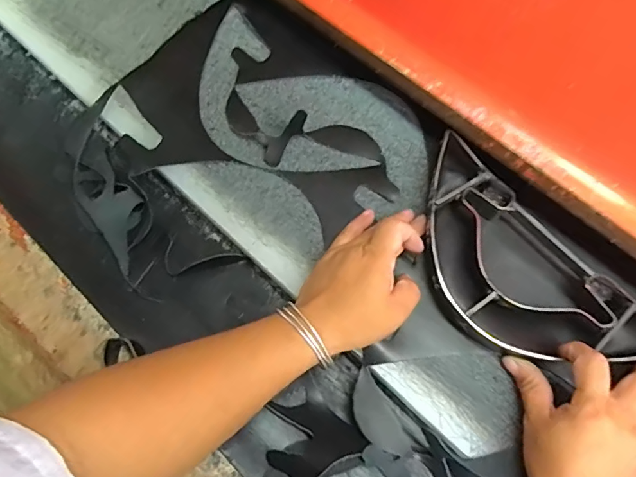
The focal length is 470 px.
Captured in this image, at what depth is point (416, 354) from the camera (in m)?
0.414

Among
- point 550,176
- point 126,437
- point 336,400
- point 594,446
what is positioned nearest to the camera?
point 126,437

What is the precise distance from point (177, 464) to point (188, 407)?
0.039m

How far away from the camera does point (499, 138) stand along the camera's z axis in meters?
0.408

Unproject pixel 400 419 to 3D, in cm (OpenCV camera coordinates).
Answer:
(7.5, 16.4, 42.9)

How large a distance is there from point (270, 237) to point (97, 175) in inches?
8.76

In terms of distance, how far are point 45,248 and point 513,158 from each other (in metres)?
0.458

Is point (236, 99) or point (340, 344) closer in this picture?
point (340, 344)

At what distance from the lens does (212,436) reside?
1.094ft

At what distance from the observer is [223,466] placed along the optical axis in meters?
0.403

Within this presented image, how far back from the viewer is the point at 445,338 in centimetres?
41.9

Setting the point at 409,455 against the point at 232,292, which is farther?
the point at 232,292

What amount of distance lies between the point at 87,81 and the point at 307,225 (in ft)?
0.984

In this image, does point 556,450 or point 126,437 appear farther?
point 556,450

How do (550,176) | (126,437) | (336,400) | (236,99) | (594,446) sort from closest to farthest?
(126,437) → (594,446) → (550,176) → (336,400) → (236,99)

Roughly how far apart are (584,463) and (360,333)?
0.586ft

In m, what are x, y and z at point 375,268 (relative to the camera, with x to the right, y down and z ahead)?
(0.046, 0.024, 0.375)

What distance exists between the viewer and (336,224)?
17.90 inches

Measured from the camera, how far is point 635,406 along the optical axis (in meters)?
0.345

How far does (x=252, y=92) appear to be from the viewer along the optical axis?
50.8cm

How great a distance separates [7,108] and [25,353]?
12.07 inches

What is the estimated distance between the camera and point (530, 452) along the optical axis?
357mm

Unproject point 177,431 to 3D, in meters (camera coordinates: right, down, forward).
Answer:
(-0.094, 0.129, 0.314)
